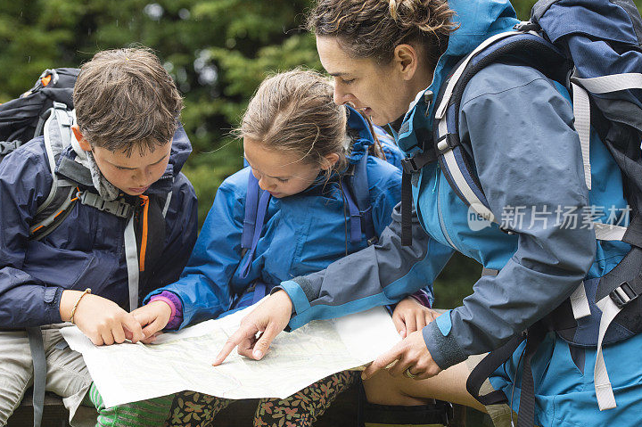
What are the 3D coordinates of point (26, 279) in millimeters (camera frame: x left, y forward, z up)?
(1013, 2338, -227)

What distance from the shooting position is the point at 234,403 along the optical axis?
8.90 feet

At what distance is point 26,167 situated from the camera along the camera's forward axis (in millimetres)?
2423

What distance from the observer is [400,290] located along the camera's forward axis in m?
2.47

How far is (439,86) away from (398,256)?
2.22 feet

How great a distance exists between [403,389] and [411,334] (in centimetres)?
57

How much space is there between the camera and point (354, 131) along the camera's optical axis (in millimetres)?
2792

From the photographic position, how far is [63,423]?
2627 mm

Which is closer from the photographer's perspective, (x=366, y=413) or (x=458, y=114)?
(x=458, y=114)

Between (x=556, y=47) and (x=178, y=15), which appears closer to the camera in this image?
(x=556, y=47)

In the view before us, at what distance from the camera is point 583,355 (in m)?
1.83

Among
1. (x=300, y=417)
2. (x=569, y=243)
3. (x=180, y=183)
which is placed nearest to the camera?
(x=569, y=243)

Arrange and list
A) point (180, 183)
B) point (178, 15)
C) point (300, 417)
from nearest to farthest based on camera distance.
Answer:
point (300, 417), point (180, 183), point (178, 15)

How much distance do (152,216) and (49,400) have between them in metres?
0.78

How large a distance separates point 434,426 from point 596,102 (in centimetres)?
133

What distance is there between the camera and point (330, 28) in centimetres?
210

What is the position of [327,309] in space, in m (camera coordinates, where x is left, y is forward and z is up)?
(-0.02, 2.40, -0.34)

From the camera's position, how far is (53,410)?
2.56m

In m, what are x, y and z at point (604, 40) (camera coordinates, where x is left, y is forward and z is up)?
(-0.74, 1.81, 0.45)

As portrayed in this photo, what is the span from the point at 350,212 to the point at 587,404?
3.76 ft

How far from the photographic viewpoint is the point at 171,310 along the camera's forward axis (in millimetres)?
2431

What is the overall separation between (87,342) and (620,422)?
1.61m

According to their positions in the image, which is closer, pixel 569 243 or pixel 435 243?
pixel 569 243
